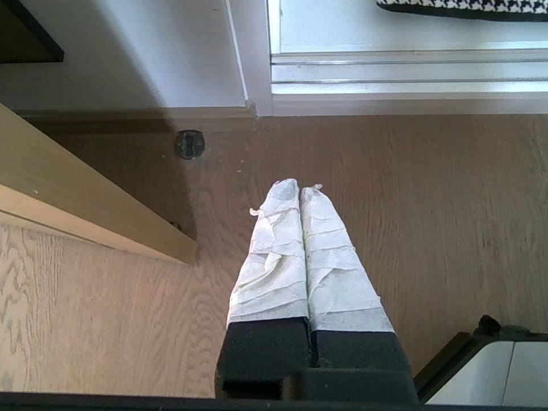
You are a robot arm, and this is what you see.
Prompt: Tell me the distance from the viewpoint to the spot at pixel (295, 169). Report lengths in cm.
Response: 74.5 cm

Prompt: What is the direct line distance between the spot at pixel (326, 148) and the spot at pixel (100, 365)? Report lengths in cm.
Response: 58.9 cm

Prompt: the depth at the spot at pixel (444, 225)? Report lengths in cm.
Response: 71.0 cm

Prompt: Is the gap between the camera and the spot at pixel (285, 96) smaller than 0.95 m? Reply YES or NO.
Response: YES

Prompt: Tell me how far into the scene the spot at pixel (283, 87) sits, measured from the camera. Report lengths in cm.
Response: 71.7 cm

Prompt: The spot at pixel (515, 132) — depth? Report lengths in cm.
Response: 75.6 cm

